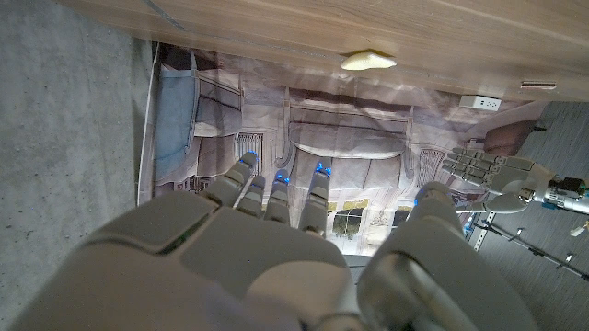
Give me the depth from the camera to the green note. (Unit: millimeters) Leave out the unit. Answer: no green note in view
